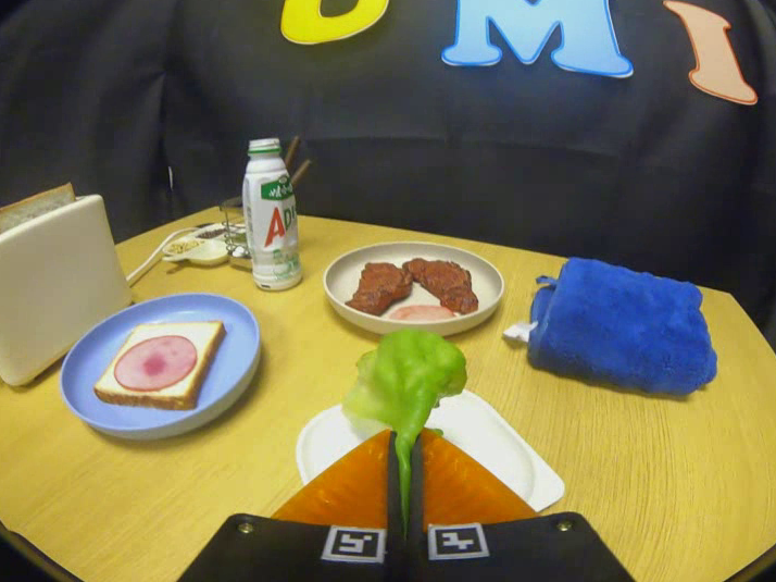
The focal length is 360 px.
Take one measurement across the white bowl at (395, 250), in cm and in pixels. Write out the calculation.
Physical size ≈ 20.6 cm
Edge pixels: (324, 285), (502, 291)
Size in the image = sqrt((502 - 324)^2 + (291 - 285)^2) = 178 px
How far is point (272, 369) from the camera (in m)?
0.293
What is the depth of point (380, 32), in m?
0.509
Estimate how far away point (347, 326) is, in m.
0.362
